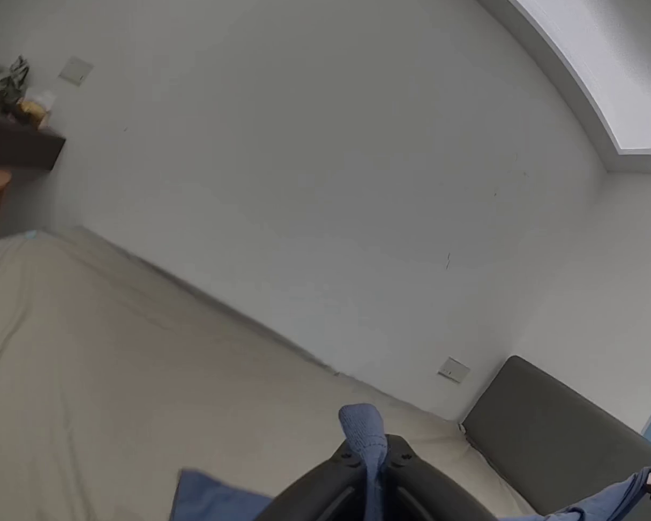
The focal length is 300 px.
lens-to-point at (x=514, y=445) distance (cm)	97.3
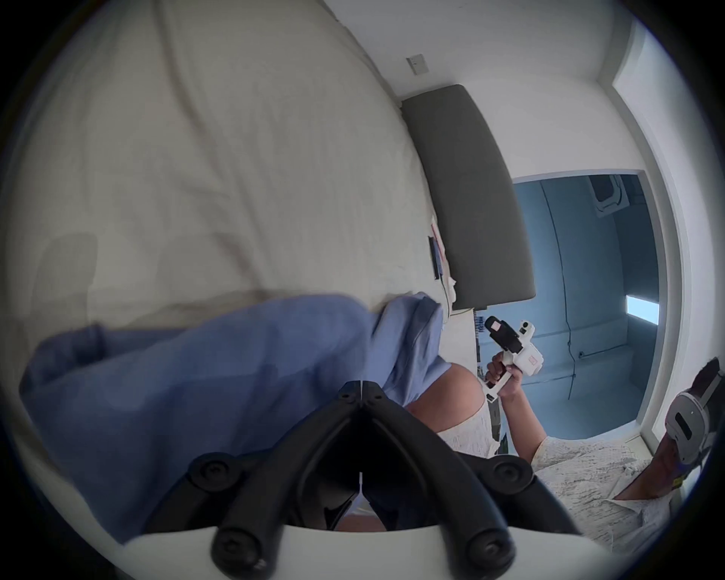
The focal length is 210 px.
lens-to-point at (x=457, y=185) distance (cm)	102.4
